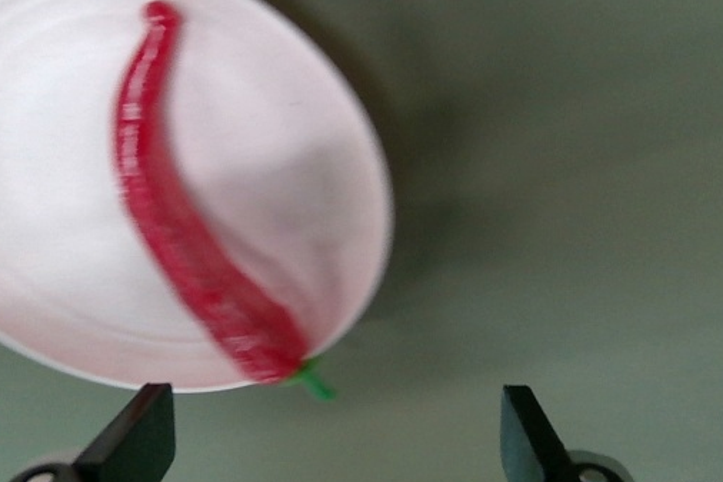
<question>To move the red chili pepper at (177,225) off the picture by the shortest route, should it be slid right or left? Return JSON.</question>
<answer>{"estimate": "left"}</answer>
<question>Would tapping the pink plate at (27,110) from the right move it closer to the middle of the image? Return JSON.</question>
<answer>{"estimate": "no"}</answer>
